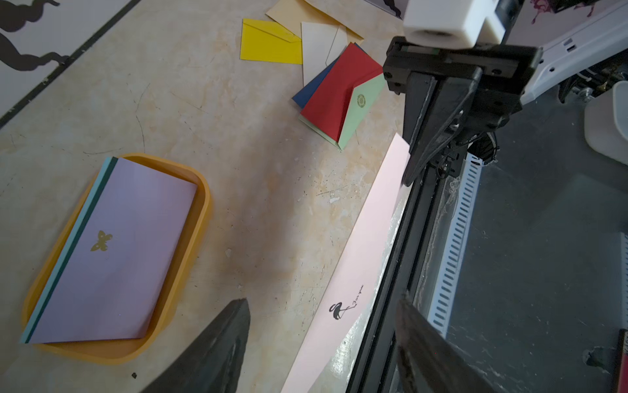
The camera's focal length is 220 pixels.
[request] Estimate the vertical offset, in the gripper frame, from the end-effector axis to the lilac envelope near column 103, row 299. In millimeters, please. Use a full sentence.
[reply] The up/down offset of the lilac envelope near column 103, row 299 from the tool axis, in gripper coordinates, is 164 mm down.
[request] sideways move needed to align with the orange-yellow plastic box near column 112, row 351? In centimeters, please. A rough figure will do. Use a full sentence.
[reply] The lateral move that lines the hand up with the orange-yellow plastic box near column 112, row 351 is 25 cm left.
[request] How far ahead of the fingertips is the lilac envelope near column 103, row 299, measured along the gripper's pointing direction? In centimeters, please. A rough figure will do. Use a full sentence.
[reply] Along the tool axis, the lilac envelope near column 103, row 299 sits beyond the tool tip by 13 cm.
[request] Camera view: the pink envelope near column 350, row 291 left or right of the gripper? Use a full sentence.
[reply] Measured against the claw, the pink envelope near column 350, row 291 lies right.
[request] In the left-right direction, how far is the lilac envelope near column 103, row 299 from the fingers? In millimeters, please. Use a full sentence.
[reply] The lateral shift required before the jaws line up with the lilac envelope near column 103, row 299 is 279 mm left.
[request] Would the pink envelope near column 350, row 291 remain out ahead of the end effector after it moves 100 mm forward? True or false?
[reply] False
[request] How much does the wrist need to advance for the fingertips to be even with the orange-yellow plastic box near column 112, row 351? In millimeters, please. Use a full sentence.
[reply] The gripper's remaining advance to be level with the orange-yellow plastic box near column 112, row 351 is 95 mm.
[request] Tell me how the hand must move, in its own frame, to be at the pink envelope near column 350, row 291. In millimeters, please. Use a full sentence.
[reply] In gripper coordinates, the offset from the fingertips to the pink envelope near column 350, row 291 is 24 mm right, 45 mm down and 47 mm forward.
